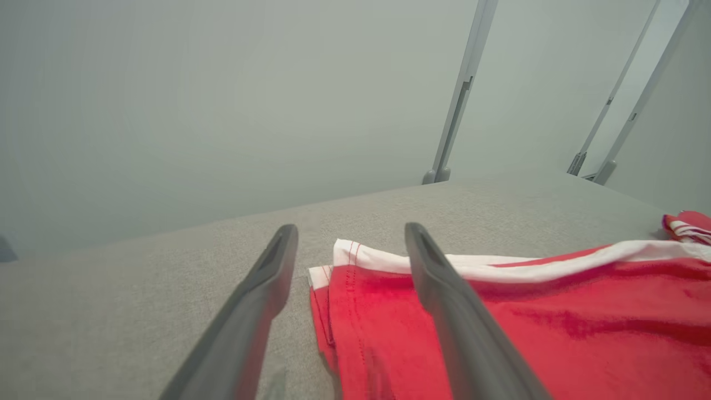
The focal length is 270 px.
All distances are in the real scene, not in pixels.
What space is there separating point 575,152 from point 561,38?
60.8cm

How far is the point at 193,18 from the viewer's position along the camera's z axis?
0.38 metres

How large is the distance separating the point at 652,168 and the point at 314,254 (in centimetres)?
139.6

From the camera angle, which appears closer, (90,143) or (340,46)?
(90,143)

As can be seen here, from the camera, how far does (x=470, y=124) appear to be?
2.630ft

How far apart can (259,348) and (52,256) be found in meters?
0.28

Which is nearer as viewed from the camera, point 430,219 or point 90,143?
point 430,219

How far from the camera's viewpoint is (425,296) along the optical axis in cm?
8.0

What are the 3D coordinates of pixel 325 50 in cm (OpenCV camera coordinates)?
(-5.0, -26.2, 49.6)

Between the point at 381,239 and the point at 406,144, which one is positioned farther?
the point at 406,144

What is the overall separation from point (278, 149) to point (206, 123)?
0.439ft

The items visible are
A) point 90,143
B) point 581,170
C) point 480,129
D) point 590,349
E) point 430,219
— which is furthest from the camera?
point 581,170

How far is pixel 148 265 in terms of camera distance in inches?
8.71

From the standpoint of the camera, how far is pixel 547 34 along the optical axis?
0.77m

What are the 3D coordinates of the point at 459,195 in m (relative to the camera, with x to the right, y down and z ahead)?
(0.152, 0.002, 0.390)

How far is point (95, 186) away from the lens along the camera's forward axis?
1.350 ft

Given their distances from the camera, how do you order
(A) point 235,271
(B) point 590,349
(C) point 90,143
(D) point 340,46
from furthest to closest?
(D) point 340,46 → (C) point 90,143 → (A) point 235,271 → (B) point 590,349

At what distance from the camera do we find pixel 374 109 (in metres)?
0.61

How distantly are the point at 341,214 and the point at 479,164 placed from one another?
74.9 centimetres

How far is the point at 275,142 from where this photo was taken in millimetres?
530

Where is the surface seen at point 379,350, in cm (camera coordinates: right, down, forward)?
(1.5, 8.6, 15.0)

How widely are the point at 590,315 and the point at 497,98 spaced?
0.78 metres

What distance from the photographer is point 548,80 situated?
0.87 metres
